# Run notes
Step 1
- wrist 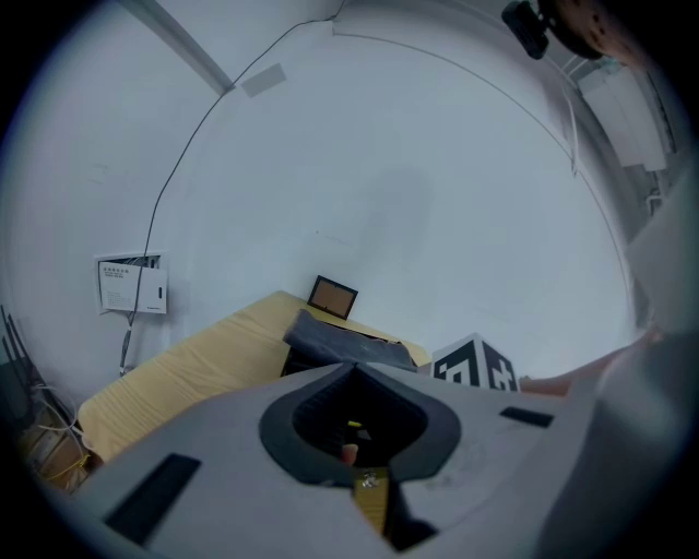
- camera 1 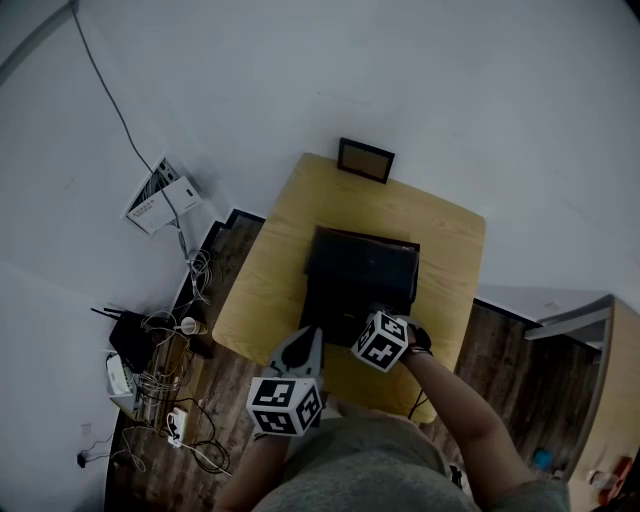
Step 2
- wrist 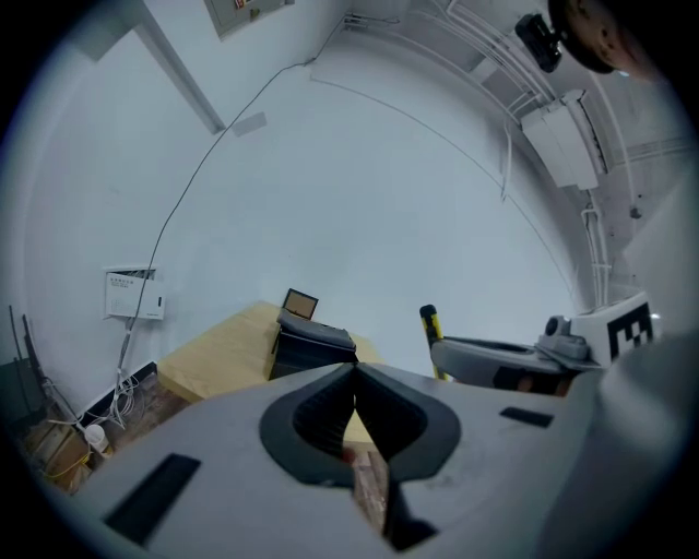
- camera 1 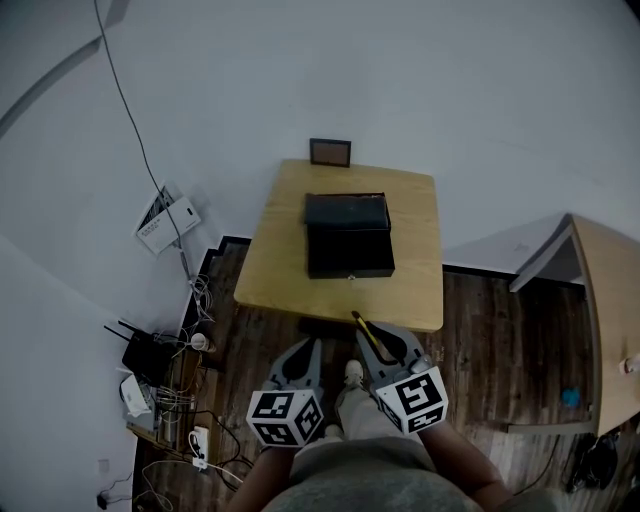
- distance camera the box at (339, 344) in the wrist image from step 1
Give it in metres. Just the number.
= 0.264
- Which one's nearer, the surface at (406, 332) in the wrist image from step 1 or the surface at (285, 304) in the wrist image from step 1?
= surface at (285, 304) in the wrist image from step 1
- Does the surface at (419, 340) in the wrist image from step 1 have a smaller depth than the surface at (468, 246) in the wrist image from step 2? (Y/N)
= Y
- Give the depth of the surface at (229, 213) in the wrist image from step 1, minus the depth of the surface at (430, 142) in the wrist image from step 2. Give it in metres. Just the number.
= -0.281
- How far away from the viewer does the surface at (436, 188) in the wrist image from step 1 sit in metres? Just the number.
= 0.495
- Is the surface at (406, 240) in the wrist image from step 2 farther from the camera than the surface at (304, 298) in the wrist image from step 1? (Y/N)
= Y
